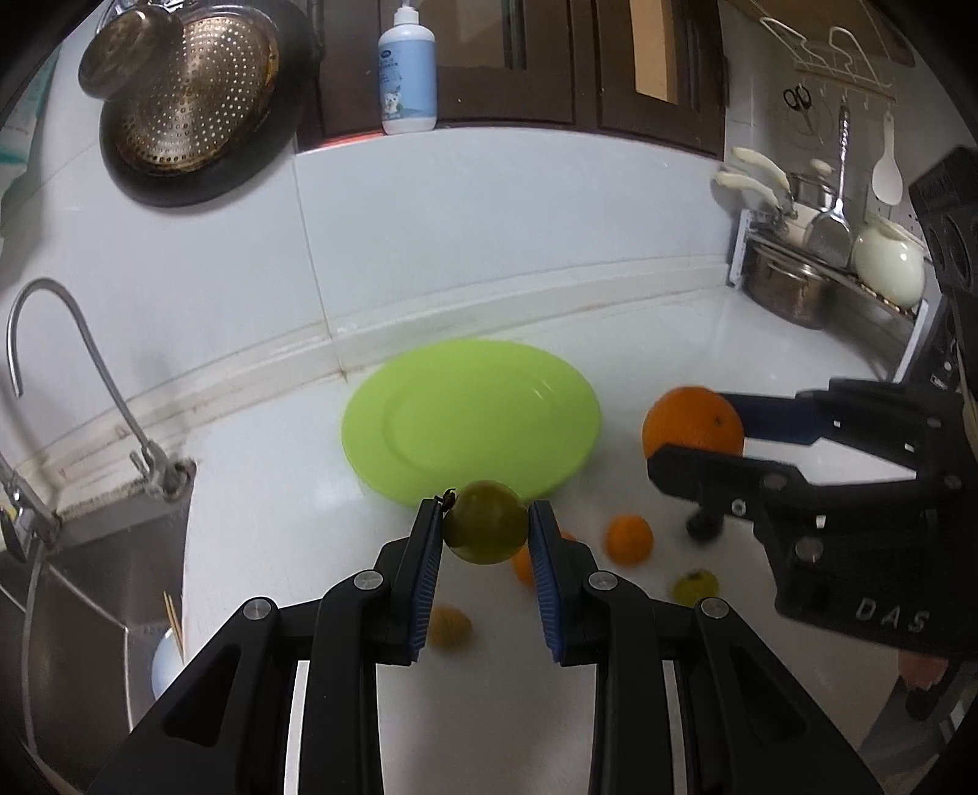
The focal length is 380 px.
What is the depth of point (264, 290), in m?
0.317
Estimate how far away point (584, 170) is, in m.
0.379
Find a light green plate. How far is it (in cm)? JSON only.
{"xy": [471, 419], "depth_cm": 32.1}
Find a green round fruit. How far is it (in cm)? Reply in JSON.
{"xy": [485, 521], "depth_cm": 10.7}
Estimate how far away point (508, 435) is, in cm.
30.4
